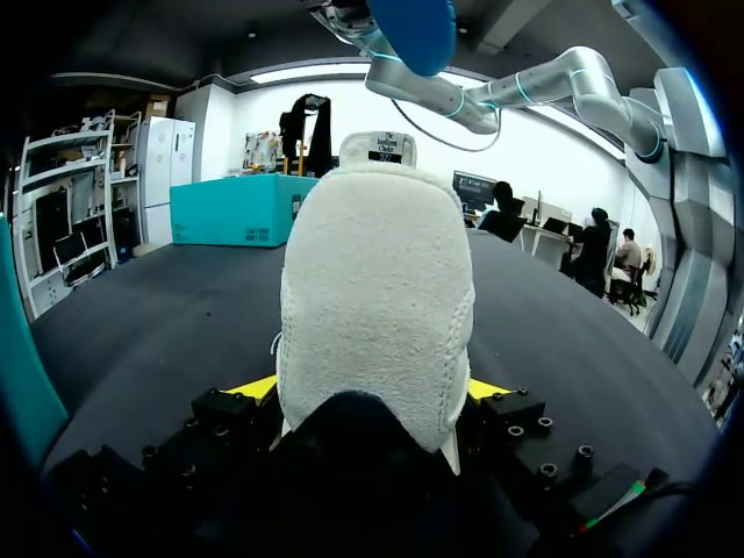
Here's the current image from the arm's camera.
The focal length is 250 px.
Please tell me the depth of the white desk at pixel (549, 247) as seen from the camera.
about 298 cm

